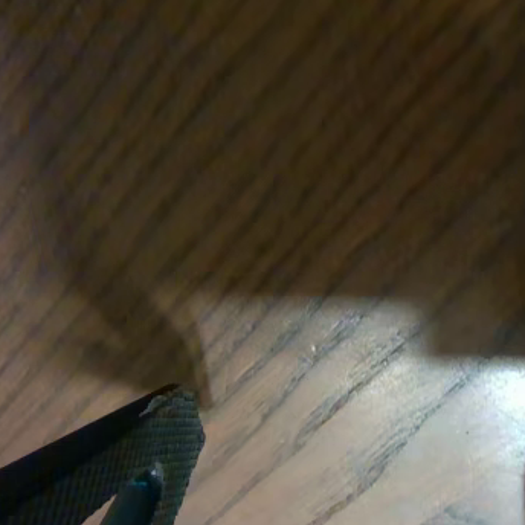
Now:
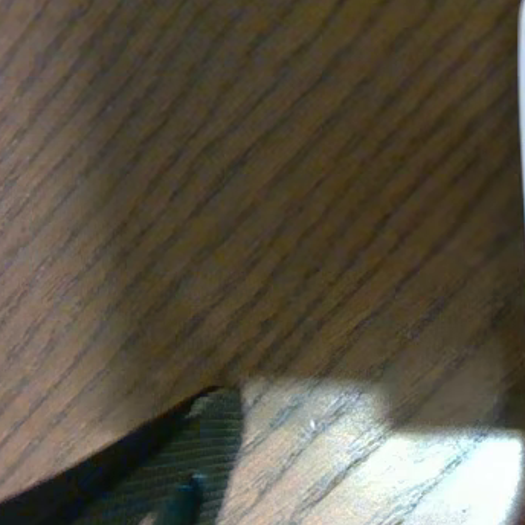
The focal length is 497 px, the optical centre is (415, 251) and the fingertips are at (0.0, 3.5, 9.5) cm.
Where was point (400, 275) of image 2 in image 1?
[402, 193]
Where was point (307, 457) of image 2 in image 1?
[309, 381]
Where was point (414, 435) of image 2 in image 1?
[417, 358]
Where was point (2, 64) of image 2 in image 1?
out of view
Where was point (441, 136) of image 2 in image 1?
[446, 38]
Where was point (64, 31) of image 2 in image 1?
out of view
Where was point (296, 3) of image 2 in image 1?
out of view
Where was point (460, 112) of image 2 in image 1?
[466, 10]
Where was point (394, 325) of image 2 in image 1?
[396, 247]
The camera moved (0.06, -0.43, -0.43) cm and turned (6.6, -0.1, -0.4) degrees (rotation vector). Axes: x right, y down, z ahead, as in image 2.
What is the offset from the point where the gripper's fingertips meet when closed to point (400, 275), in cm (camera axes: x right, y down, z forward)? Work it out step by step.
Same point in image 1: (402, 193)
Lens distortion: small
Corrected for the turn = (402, 193) rotated by (-6.6, 0.1, 0.4) degrees = (403, 250)
Disparity in y = 250 - 275 = -25 px
Pixels from centre = 250 - 251 = -1 px
Depth = (focal length * move down - pixels from centre * move ahead) / disparity = (497 * (-0.43) - (-1) * (-0.43)) / (-25) = (-213.71 - 0.43) / (-25) = -214.14 / (-25) = 8.6 cm
Right of the camera = (x - centre x) * depth / focal length = (400 - 415) * 8.6 / 497 = -0.3 cm
Down from the camera = (y - centre y) * depth / focal length = (275 - 251) * 8.6 / 497 = 0.4 cm
From the fingertips = (right, down, depth) - fingertips = (-0.3, 0.4, 8.6) - (0.0, 3.5, 9.5) = (-0.3, -3.1, -0.9) cm
Would the fingertips close on that exact spot? no
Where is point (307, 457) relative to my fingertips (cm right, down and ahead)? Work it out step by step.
Same point in image 1: (309, 381)
Lens distortion: small
Corrected for the turn = (309, 381) rotated by (-6.6, 0.1, 0.4) degrees = (305, 444)
Disparity in y = 444 - 457 = -13 px
Pixels from centre = 444 - 251 = 193 px
Depth = (focal length * move down - pixels from centre * move ahead) / disparity = (497 * (-0.43) - 193 * (-0.43)) / (-13) = (-213.71 - (-82.99)) / (-13) = -130.72 / (-13) = 10.1 cm
Right of the camera = (x - centre x) * depth / focal length = (307 - 415) * 10.1 / 497 = -2.2 cm
Down from the camera = (y - centre y) * depth / focal length = (457 - 251) * 10.1 / 497 = 4.2 cm
From the fingertips = (right, down, depth) - fingertips = (-2.2, 4.2, 10.1) - (0.0, 3.5, 9.5) = (-2.2, 0.7, 0.6) cm
Would the fingertips close on that exact spot? maybe
